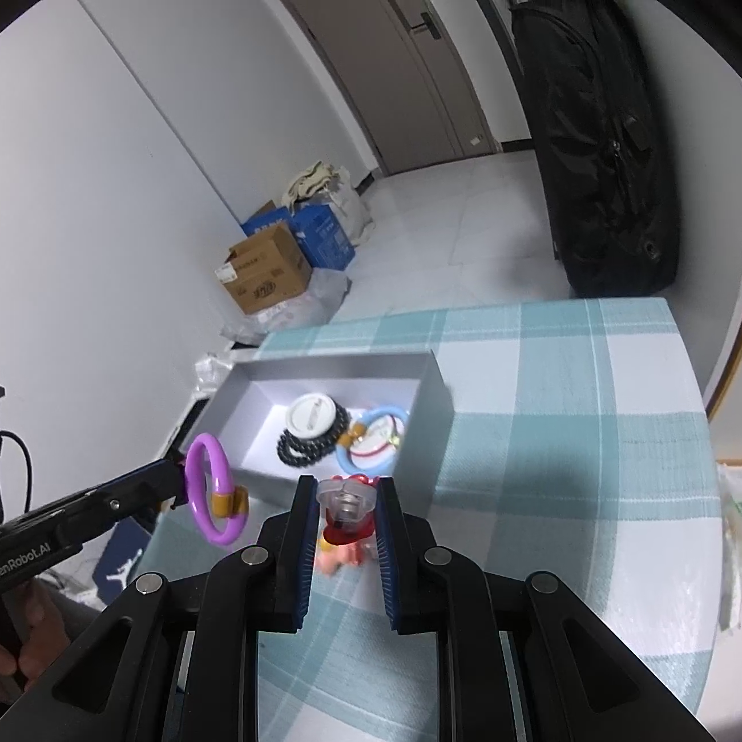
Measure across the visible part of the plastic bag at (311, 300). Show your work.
Physical span ~ 43.6 cm
Opposite edges: (246, 343), (347, 278)
Span in pixels = sqrt((347 - 246)**2 + (343 - 278)**2) = 120 px
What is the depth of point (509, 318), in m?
0.275
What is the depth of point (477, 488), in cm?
19.9
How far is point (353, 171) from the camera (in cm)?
199.6
